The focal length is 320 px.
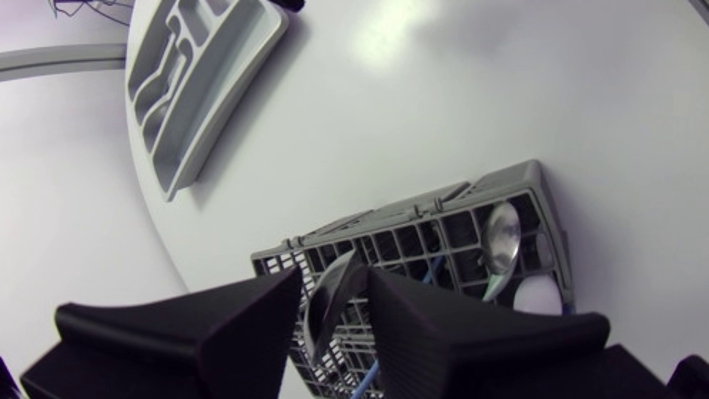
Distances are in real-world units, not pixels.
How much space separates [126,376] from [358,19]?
316mm

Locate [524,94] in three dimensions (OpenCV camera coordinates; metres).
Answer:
(0.132, -0.080, 0.216)

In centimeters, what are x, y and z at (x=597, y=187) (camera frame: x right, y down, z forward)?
(18.8, -0.8, 19.9)

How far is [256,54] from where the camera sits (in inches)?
12.10

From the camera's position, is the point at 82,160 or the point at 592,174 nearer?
the point at 592,174

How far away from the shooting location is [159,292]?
24.14 inches

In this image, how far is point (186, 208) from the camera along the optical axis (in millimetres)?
546

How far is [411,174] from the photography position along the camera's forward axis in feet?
0.94

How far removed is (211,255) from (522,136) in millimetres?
512

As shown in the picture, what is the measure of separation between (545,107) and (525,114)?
1.8 cm

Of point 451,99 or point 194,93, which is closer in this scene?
point 451,99

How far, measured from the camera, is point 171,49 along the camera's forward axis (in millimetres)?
437

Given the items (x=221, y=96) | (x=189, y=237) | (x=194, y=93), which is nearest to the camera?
(x=221, y=96)

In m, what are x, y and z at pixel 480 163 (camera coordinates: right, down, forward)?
(0.103, -0.029, 0.251)

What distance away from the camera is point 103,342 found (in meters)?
0.03

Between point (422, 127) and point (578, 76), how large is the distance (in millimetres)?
141

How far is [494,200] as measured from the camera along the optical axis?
0.14m

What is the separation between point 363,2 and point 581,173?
245mm

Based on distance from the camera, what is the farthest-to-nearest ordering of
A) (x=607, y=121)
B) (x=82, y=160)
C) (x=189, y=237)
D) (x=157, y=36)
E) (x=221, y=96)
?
1. (x=82, y=160)
2. (x=189, y=237)
3. (x=157, y=36)
4. (x=221, y=96)
5. (x=607, y=121)

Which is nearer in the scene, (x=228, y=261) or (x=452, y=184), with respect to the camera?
(x=452, y=184)

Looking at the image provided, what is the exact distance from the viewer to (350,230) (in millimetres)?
191

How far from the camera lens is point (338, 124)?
0.32 metres

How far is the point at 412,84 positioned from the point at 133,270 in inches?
27.52
